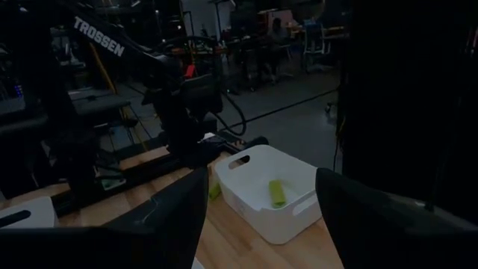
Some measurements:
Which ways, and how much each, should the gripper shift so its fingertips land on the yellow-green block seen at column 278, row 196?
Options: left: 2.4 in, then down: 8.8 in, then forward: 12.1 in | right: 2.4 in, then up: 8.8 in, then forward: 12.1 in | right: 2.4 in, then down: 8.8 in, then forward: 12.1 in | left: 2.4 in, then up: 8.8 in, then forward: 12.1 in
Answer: right: 2.4 in, then down: 8.8 in, then forward: 12.1 in
